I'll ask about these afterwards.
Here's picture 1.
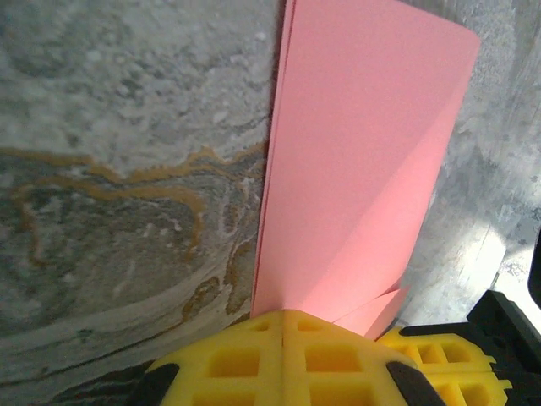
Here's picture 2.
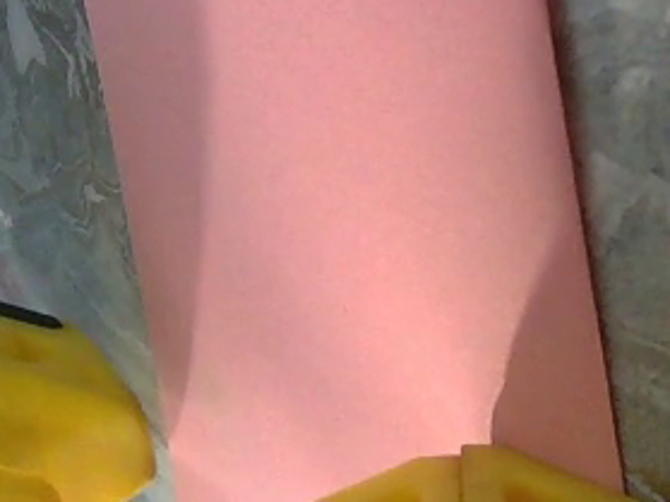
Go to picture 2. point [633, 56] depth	6.4 cm.
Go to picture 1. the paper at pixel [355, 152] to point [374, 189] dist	2.2 cm.
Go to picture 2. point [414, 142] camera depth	8.9 cm.
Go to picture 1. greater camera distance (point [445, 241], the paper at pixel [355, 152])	Point [445, 241].
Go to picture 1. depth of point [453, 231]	21.6 cm.
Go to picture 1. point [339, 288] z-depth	11.6 cm.
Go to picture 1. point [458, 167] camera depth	17.1 cm.
